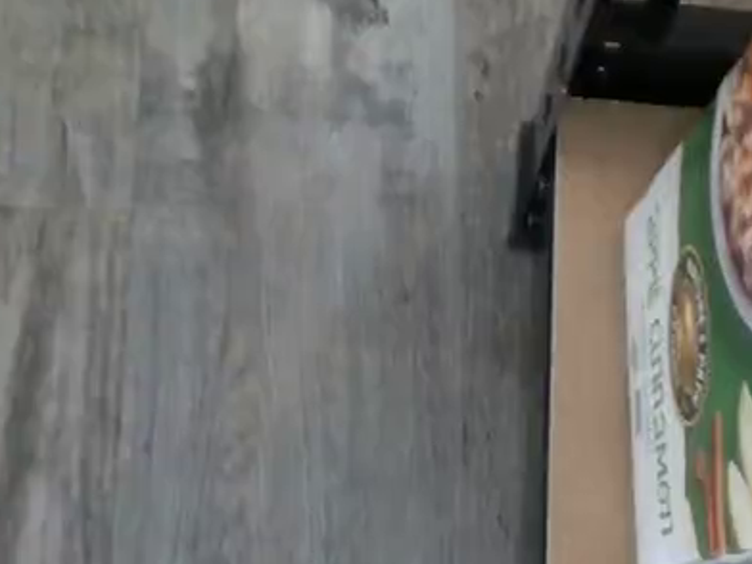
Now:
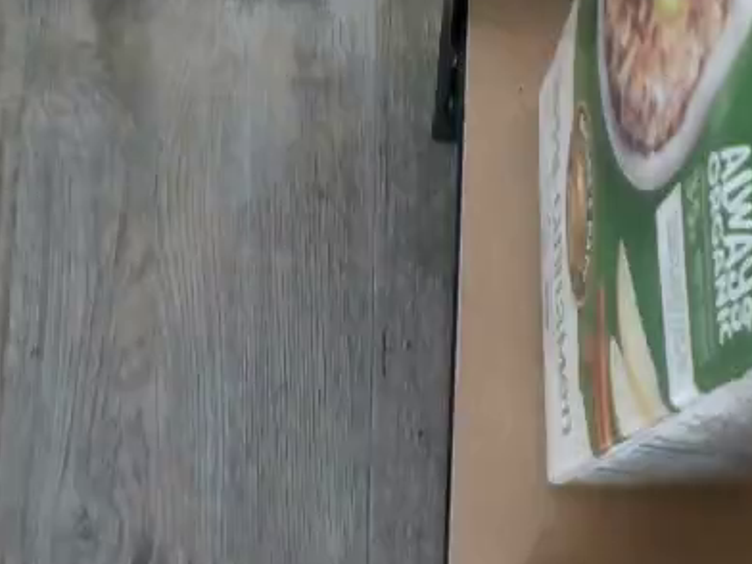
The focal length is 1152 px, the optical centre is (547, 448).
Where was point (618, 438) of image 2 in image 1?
[735, 549]
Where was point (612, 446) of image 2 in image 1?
[726, 554]
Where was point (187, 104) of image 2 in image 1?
[283, 217]
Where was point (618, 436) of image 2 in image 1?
[735, 547]
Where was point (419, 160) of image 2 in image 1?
[495, 265]
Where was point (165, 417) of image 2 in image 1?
[266, 506]
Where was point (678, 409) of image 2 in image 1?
out of view
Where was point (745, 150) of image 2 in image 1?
out of view
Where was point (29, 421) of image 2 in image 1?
[140, 511]
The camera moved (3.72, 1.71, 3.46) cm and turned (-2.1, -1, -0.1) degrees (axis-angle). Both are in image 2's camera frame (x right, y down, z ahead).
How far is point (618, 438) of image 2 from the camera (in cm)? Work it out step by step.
Same point in image 1: (735, 549)
Lens distortion: small
With the camera's turn undone = (735, 549) rotated by (2.1, 1, 0.1) degrees = (755, 507)
Shift in x = 755 - 618 = 137 px
Pixels from centre = 755 - 547 = 208 px
Depth = (focal length * move right - pixels from centre * move ahead) / shift = (1152 * 3.72 - 208 * 3.46) / 137 = (4285.44 - 719.68) / 137 = 3565.76 / 137 = 26.0 cm
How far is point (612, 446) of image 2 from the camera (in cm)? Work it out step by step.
Same point in image 1: (726, 554)
Lens distortion: small
With the camera's turn undone = (726, 554) rotated by (2.1, 1, 0.1) degrees = (746, 512)
Shift in x = 746 - 612 = 134 px
Pixels from centre = 746 - 547 = 199 px
Depth = (focal length * move right - pixels from centre * move ahead) / shift = (1152 * 3.72 - 199 * 3.46) / 134 = (4285.44 - 688.54) / 134 = 3596.9 / 134 = 26.8 cm
